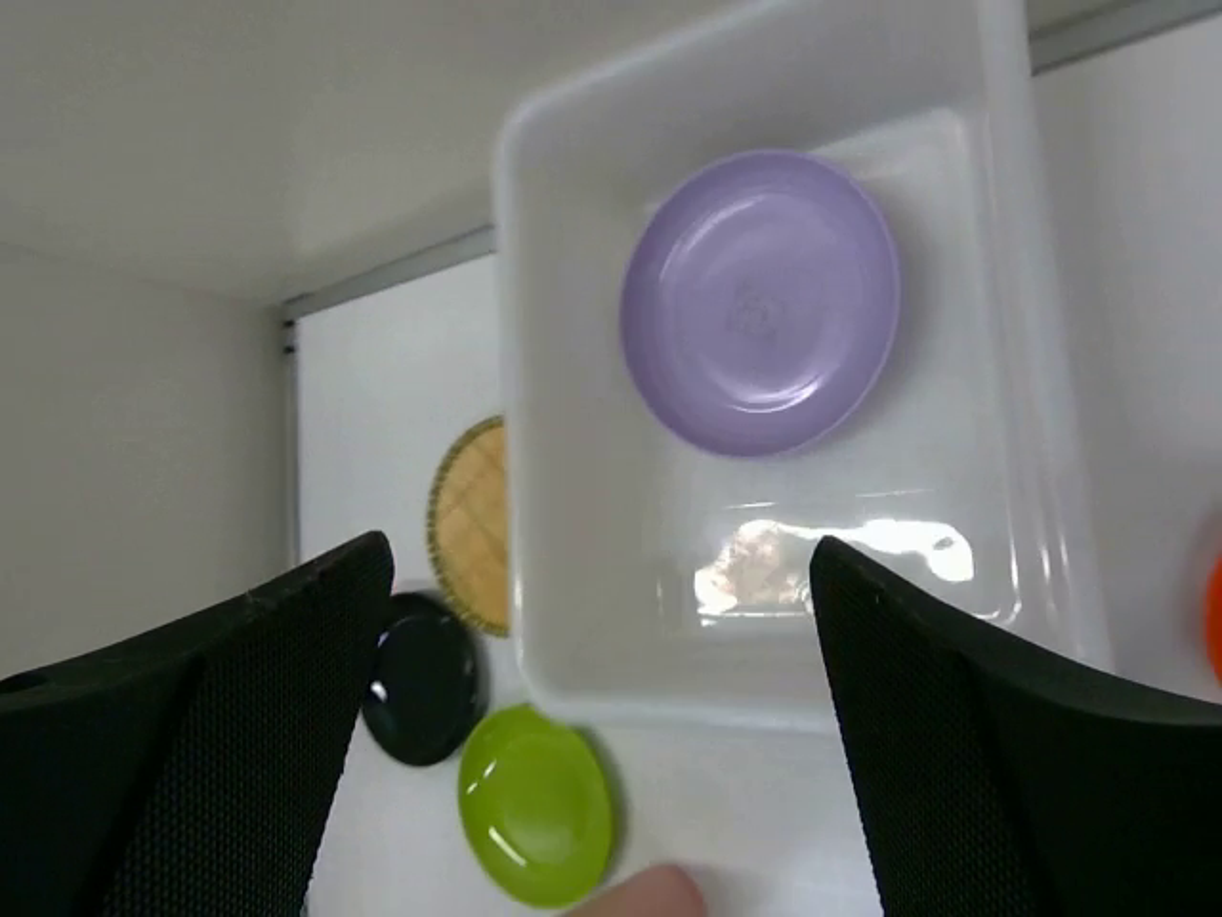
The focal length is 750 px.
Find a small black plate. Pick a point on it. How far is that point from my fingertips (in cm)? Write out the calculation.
Where the fingertips would meet: at (598, 549), depth: about 14.9 cm
Small black plate: at (422, 707), depth: about 64.9 cm
Ahead = object depth - fingertip depth = 64.9 - 14.9 = 50.0 cm
Right of the fingertips: about -17.3 cm
Down from the fingertips: about 20.2 cm
Distance = sqrt(ahead^2 + right^2 + down^2) = sqrt(50.0^2 + (-17.3)^2 + 20.2^2) = 56.6 cm
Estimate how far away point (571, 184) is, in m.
0.52
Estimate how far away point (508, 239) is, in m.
0.48
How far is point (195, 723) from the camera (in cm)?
8.3
